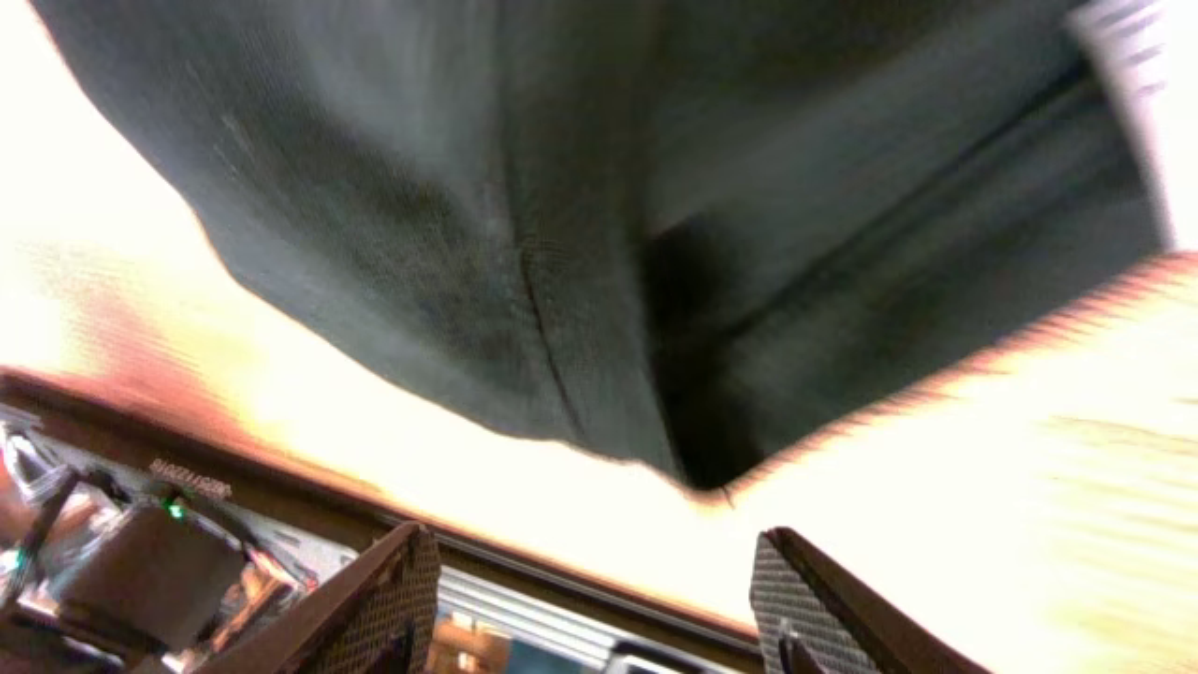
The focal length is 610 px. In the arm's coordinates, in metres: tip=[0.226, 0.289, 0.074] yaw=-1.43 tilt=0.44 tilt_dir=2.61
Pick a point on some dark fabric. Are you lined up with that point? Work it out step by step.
Dark fabric: pixel (650, 221)
Going straight down, the gripper lands at: (687, 258)
Offset right in the image ≈ -0.010 m
Offset up in the image ≈ 0.010 m
Image right, in the arm's axes = (cos(yaw), sin(yaw)) = (cos(-1.43), sin(-1.43)) = (0.140, -0.990)
Image up, in the arm's axes = (-sin(yaw), cos(yaw)) = (0.990, 0.140)
Move = offset right · image right + offset up · image up = -0.010 · (0.140, -0.990) + 0.010 · (0.990, 0.140) = (0.009, 0.011) m
Target = tip + move = (0.226, 0.289) + (0.009, 0.011) = (0.235, 0.300) m
Distance to move = √(0.009² + 0.011²) = 0.014 m
Lined up (within 0.02 m)? 0.014 < 0.02, so yes
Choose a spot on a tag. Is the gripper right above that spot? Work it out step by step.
Tag: pixel (1137, 36)
Going straight down, the gripper lands at: (687, 258)
Offset right in the image ≈ 0.065 m
Offset up in the image ≈ 0.059 m
Image right, in the arm's axes = (cos(yaw), sin(yaw)) = (cos(-1.43), sin(-1.43)) = (0.140, -0.990)
Image up, in the arm's axes = (-sin(yaw), cos(yaw)) = (0.990, 0.140)
Move = offset right · image right + offset up · image up = 0.065 · (0.140, -0.990) + 0.059 · (0.990, 0.140) = (0.068, -0.056) m
Target = tip + move = (0.226, 0.289) + (0.068, -0.056) = (0.294, 0.233) m
Distance to move = √(0.068² + (-0.056)²) = 0.088 m
Lined up (within 0.02 m)? 0.088 ≥ 0.02, so no
